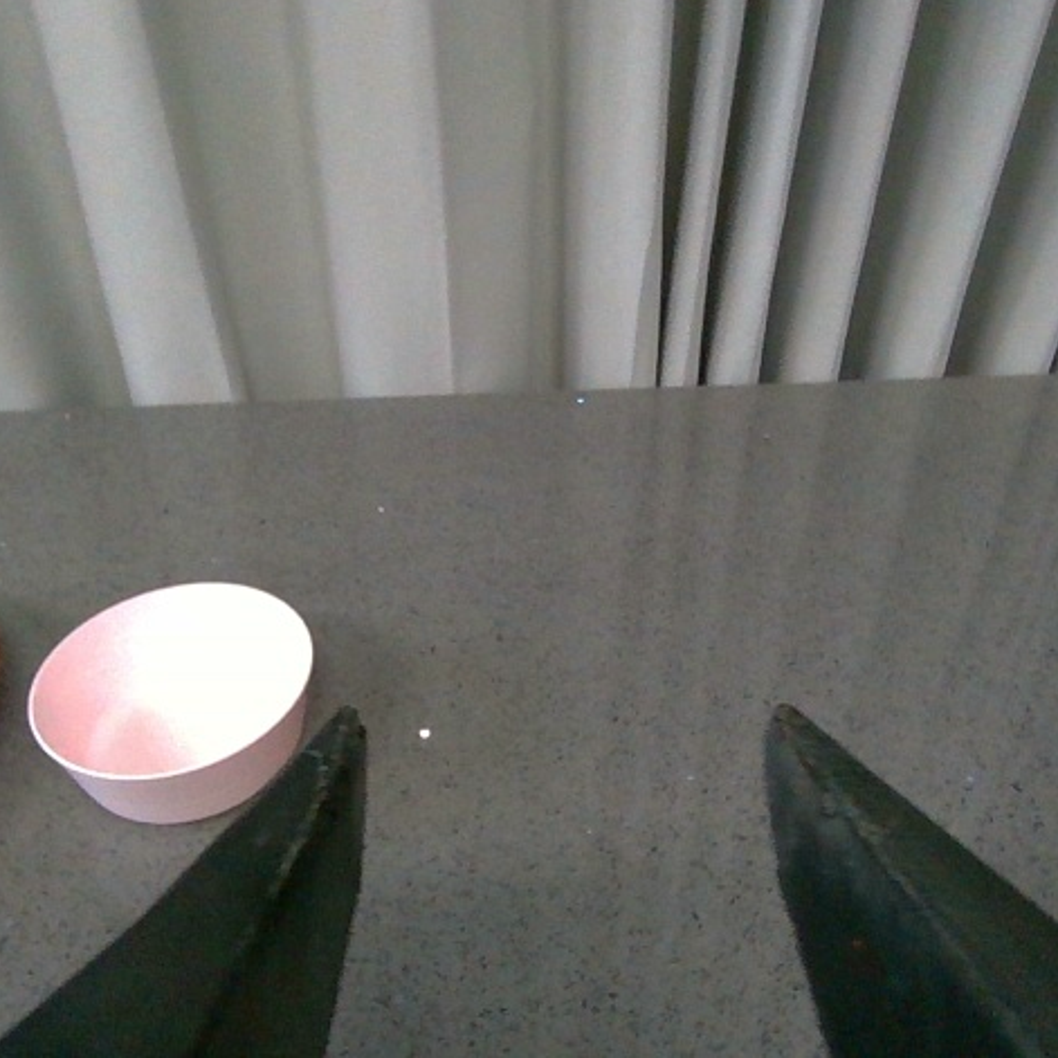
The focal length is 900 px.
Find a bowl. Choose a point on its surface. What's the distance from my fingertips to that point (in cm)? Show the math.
Where the fingertips would meet: at (563, 730), depth ~ 10.0 cm
Bowl: at (169, 704), depth ~ 42.5 cm
Forward = object depth - fingertip depth = 42.5 - 10.0 = 32.5 cm
Right of the fingertips ~ -16.2 cm
Down from the fingertips ~ 6.1 cm
Straight-line distance = sqrt(forward**2 + right**2 + down**2) = sqrt(32.5**2 + (-16.2)**2 + 6.1**2) = 36.8 cm
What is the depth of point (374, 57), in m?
0.578
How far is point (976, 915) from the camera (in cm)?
6.7
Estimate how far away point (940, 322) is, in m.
0.695
